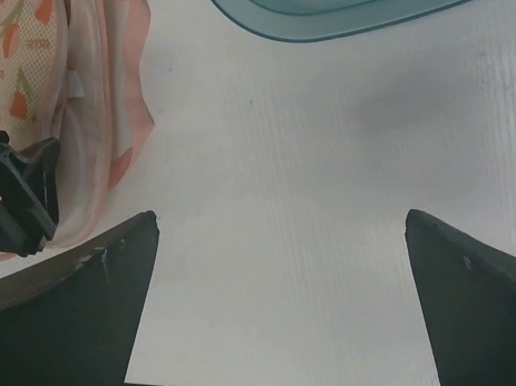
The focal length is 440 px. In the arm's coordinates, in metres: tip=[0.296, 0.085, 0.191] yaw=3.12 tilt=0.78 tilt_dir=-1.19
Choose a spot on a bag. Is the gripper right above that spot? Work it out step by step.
Bag: pixel (39, 70)
Where the gripper would land: (372, 153)
Offset right in the picture ~ -0.249 m
Offset up in the picture ~ 0.061 m
Picture right, in the arm's axes = (cos(yaw), sin(yaw)) = (cos(3.12), sin(3.12)) = (-1.000, 0.022)
Picture up, in the arm's axes = (-sin(yaw), cos(yaw)) = (-0.022, -1.000)
Move = offset right * picture right + offset up * picture up = -0.249 * (-1.000, 0.022) + 0.061 * (-0.022, -1.000) = (0.248, -0.066) m
New position = tip + move = (0.296, 0.085) + (0.248, -0.066) = (0.544, 0.019) m
Length of the move = sqrt(0.248**2 + (-0.066)**2) = 0.257 m
Lined up (within 0.02 m)? 0.257 >= 0.02, so no
